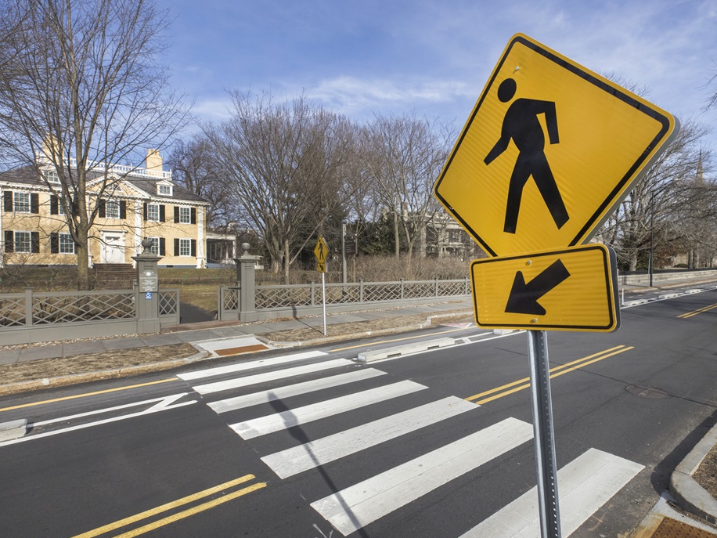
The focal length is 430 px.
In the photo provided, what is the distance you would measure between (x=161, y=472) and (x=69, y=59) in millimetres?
14375

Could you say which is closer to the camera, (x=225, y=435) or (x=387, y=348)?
(x=225, y=435)

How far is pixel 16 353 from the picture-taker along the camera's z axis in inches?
405

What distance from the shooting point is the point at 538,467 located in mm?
1561

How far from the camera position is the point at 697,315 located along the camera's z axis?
17.5 metres

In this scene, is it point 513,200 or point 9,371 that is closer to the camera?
point 513,200

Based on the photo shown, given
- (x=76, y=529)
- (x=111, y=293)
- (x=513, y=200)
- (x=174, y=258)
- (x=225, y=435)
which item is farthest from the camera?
(x=174, y=258)

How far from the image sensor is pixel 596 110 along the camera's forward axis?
1584 millimetres

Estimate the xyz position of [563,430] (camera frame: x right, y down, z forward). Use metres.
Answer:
(2.72, 2.13, 5.53)

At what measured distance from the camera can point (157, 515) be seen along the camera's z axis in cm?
388

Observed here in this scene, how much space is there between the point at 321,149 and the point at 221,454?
19089 mm

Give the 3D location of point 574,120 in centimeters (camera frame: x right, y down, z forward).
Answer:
(85, -58, 165)

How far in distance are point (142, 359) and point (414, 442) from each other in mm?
7112

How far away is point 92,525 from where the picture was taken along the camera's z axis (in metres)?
3.77

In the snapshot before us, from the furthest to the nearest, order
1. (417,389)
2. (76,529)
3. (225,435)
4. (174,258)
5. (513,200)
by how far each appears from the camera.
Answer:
(174,258), (417,389), (225,435), (76,529), (513,200)

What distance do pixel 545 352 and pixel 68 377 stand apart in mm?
9401

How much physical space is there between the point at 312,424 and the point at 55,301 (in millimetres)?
10436

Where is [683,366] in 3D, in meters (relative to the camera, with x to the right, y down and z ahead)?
(7.11, 2.12, 9.08)

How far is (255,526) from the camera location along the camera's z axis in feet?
12.1

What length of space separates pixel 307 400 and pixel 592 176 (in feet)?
20.0

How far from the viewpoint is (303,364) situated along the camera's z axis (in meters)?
9.41

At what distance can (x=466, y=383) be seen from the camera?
7673 mm
